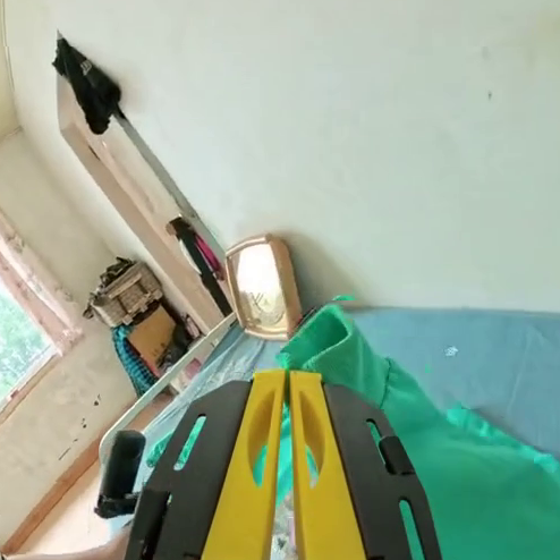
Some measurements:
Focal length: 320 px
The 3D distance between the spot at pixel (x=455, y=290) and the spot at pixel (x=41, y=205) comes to 12 feet.
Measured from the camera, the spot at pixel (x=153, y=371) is 8 feet away.
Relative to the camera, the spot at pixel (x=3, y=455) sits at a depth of 7 feet.
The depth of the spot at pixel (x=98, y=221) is 9 feet.
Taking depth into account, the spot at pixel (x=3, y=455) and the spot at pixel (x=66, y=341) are 5 feet apart.
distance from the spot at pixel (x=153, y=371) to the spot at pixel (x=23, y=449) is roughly 6 feet
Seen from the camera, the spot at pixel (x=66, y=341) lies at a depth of 9 feet.
